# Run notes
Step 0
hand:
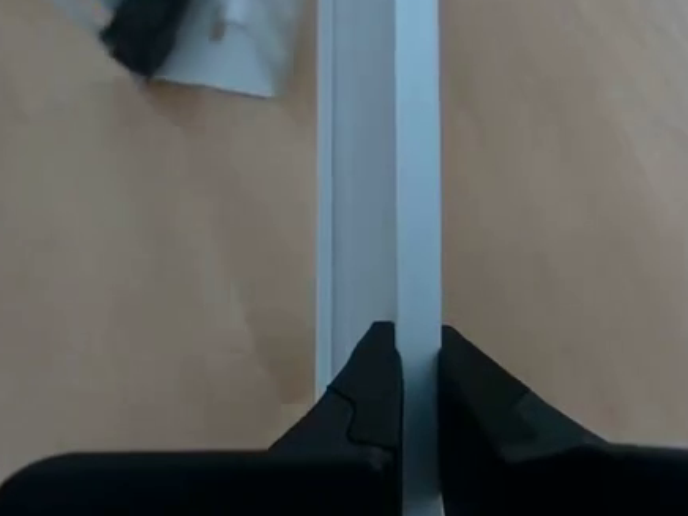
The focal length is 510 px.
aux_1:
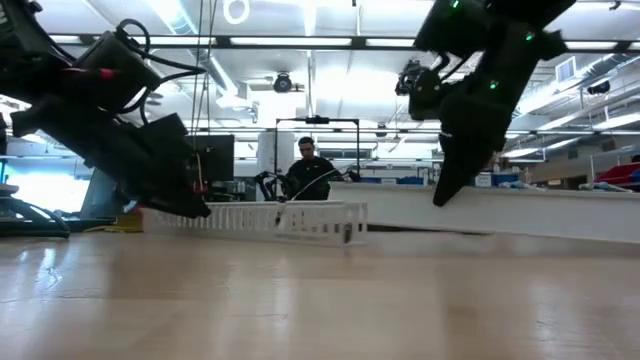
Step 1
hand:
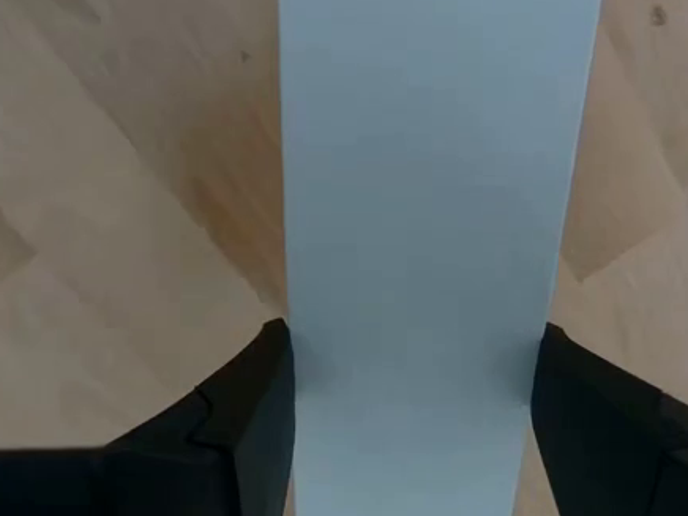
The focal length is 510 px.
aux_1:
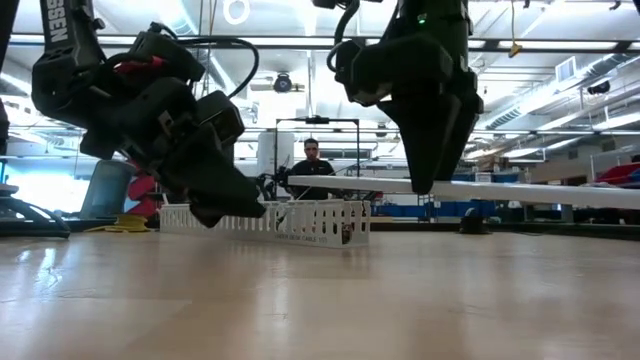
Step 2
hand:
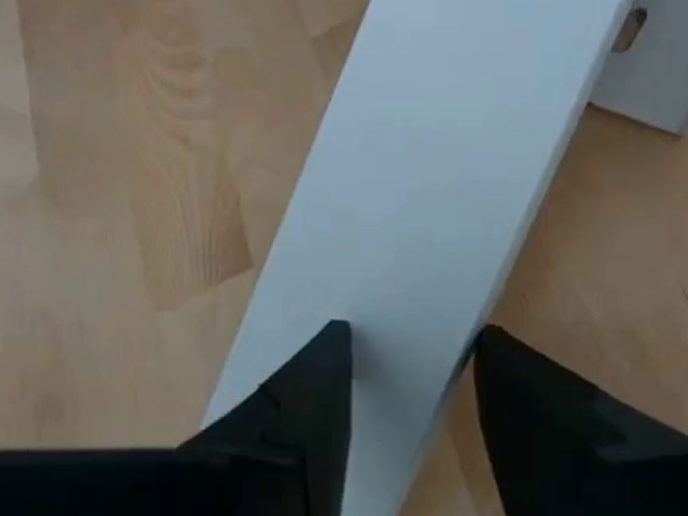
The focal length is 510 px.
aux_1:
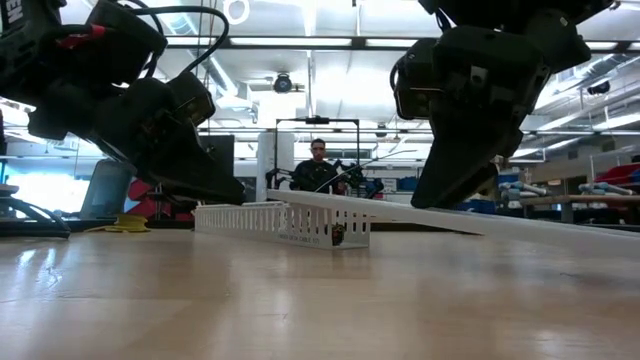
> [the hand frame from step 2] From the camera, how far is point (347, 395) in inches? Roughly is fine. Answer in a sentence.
The camera is separated from point (347, 395) by 4 inches.
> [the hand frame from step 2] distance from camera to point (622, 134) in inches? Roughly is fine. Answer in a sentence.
Point (622, 134) is at a depth of 5 inches.
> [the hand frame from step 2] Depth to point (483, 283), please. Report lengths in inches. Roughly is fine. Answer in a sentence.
Point (483, 283) lies at roughly 4 inches from the camera.
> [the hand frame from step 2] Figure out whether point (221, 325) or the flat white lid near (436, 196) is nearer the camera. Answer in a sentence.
Looking at the flat white lid near (436, 196) and point (221, 325), what sits nearer the lens is the flat white lid near (436, 196).
